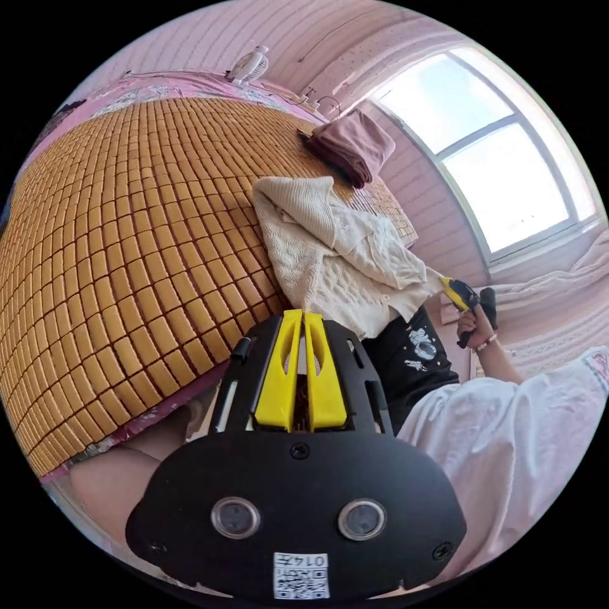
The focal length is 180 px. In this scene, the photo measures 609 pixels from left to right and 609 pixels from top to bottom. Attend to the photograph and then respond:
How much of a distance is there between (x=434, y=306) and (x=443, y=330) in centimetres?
26.5

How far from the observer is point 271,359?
84 millimetres

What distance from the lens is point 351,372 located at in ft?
0.255

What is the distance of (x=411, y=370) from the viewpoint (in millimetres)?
243

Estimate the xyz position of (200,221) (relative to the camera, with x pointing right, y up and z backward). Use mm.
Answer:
(-145, 124, -203)

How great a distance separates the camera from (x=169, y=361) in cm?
14.8

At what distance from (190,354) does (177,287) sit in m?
0.076

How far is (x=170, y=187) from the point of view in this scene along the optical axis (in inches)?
7.15

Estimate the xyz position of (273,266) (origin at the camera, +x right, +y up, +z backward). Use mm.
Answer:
(-48, 64, -249)

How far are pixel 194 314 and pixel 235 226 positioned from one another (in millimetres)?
143

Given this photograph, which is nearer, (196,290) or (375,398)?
(375,398)

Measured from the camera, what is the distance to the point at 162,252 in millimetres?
165

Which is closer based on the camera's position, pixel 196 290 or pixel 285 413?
pixel 285 413

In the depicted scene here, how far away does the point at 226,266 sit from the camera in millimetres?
211

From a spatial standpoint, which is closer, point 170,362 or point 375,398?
point 375,398

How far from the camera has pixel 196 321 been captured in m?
0.175

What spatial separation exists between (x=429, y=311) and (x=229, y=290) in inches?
69.61

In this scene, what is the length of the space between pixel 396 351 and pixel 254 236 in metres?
0.289

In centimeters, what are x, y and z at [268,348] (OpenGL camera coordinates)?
(-2.0, -1.9, -8.8)

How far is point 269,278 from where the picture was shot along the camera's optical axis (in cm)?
24.2

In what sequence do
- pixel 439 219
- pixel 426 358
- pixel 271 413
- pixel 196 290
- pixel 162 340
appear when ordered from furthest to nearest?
pixel 439 219, pixel 426 358, pixel 196 290, pixel 162 340, pixel 271 413

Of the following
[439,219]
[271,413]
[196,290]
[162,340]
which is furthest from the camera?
[439,219]

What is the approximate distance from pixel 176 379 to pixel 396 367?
300 millimetres
